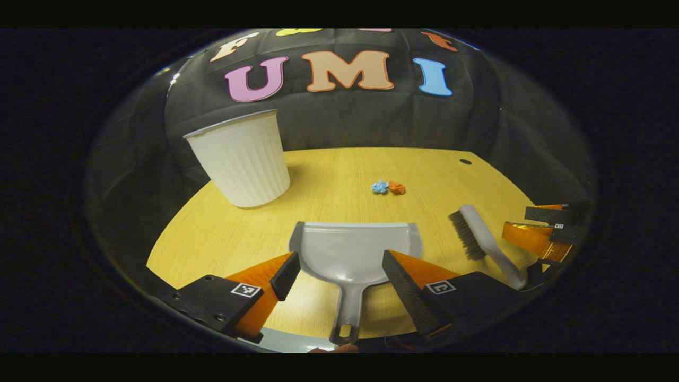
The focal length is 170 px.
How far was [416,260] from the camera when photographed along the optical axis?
11.5cm

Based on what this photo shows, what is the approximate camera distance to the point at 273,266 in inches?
4.30

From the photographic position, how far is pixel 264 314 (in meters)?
0.07

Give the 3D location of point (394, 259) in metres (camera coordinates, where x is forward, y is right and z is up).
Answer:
(0.122, 0.045, -0.060)

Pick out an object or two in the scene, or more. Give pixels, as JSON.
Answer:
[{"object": "wooden desktop", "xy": [329, 180]}, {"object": "grey dustpan", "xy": [353, 254]}, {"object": "broom", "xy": [477, 236]}, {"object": "white ribbed garbage bin", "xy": [241, 158]}]

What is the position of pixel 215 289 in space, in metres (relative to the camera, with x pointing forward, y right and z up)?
(0.061, -0.069, -0.061)

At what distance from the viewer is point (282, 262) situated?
0.12m

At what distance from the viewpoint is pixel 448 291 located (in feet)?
0.20

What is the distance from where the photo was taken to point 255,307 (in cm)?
6.2

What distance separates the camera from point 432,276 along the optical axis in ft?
0.29

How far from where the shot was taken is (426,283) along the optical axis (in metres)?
0.08
